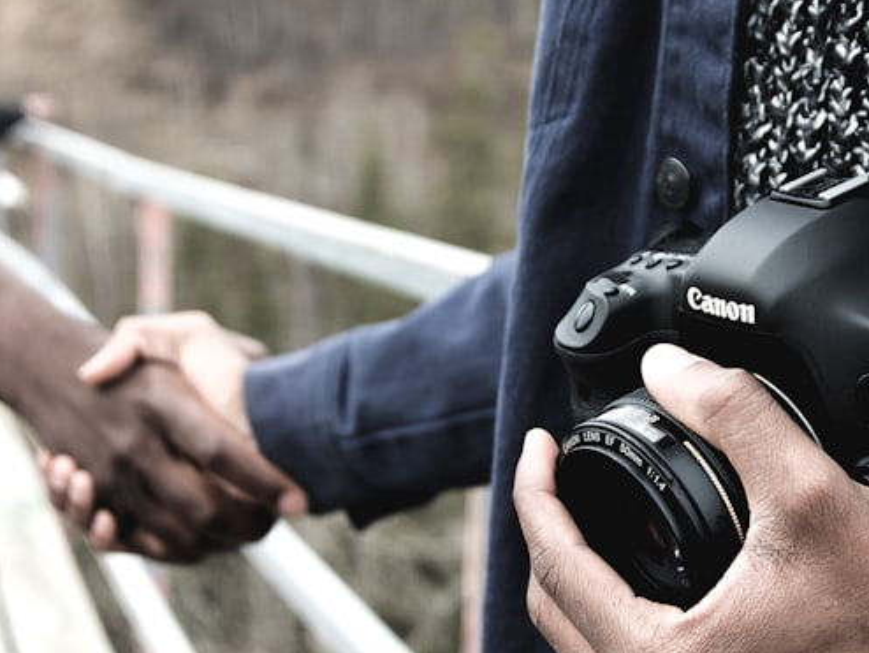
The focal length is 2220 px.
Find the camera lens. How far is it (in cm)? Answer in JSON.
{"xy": [653, 498], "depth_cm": 72.3}
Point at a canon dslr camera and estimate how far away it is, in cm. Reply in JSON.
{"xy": [818, 351], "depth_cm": 73.6}
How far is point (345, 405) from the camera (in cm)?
105.2
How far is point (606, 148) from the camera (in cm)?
85.2
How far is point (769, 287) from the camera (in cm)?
73.7
